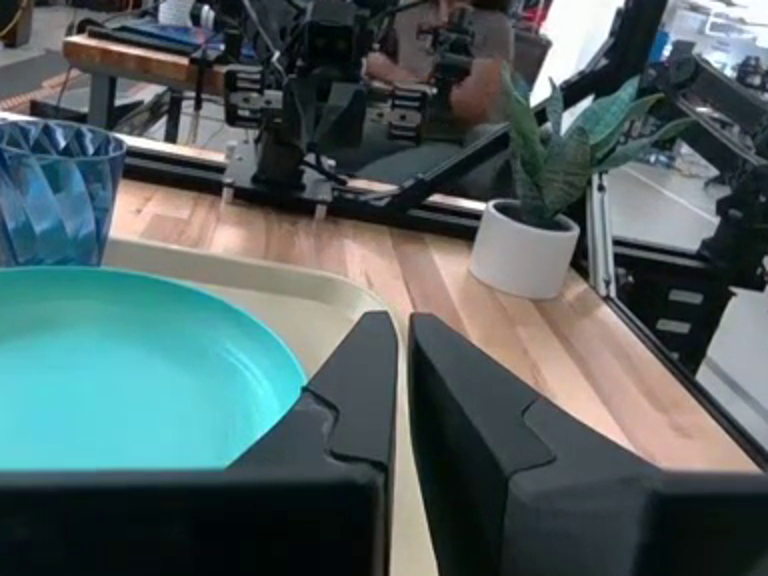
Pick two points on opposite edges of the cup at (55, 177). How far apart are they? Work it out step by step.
Actual size ≈ 9.9 cm
Edges: (54, 122), (57, 264)
Size in the image = √((57 - 54)² + (264 - 122)²) = 142 px
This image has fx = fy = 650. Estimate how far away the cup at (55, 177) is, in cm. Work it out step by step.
Distance from the camera = focal length × actual size / size in the image = 650 × 9.9 / 142 = 45.3 cm
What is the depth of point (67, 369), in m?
0.39
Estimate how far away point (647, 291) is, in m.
0.82
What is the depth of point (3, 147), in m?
0.41
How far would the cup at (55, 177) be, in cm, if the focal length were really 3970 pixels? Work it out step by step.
Distance from the camera = focal length × actual size / size in the image = 3970 × 9.9 / 142 = 276.8 cm
